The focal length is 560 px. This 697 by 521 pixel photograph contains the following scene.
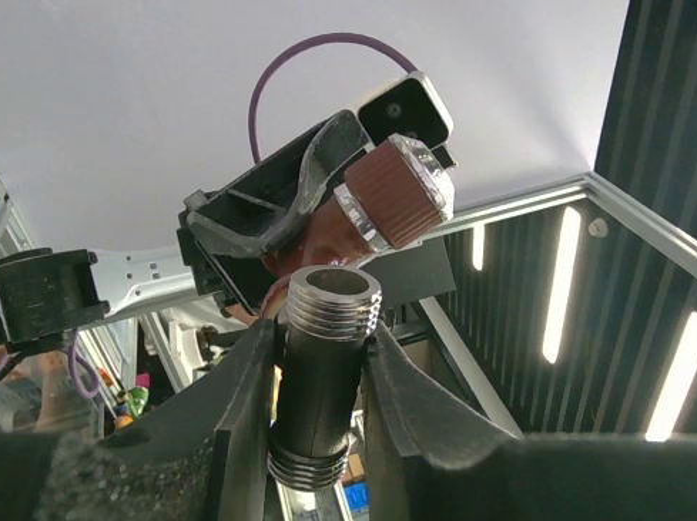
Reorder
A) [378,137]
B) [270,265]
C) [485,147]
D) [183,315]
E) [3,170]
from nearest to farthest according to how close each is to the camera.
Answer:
[270,265] → [378,137] → [3,170] → [485,147] → [183,315]

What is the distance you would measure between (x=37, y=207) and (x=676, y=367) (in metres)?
3.339

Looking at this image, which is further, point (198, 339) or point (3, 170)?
point (198, 339)

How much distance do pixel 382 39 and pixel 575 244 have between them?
316.0 cm

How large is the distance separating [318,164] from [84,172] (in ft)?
2.037

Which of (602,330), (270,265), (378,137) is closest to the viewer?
(270,265)

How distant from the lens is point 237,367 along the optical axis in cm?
10.4

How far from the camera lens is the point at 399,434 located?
74mm

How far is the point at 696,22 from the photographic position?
239.5 cm

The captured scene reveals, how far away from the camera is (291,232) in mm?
202

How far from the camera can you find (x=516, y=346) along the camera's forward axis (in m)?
4.454

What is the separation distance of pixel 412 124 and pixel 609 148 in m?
3.089

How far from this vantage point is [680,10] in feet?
7.992

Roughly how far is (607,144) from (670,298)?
902 mm

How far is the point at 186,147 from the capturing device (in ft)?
2.564

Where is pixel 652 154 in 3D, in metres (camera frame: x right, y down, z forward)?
(1.499, -0.525, 2.767)

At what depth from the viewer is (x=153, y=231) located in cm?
85.2

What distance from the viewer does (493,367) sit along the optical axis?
15.823ft

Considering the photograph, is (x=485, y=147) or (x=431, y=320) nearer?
(x=485, y=147)

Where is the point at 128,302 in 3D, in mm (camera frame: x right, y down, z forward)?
(-207, 40, 514)

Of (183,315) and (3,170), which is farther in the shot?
(183,315)

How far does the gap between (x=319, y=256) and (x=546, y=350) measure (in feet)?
13.837

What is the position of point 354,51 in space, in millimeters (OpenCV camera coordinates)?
(7, -289, 764)
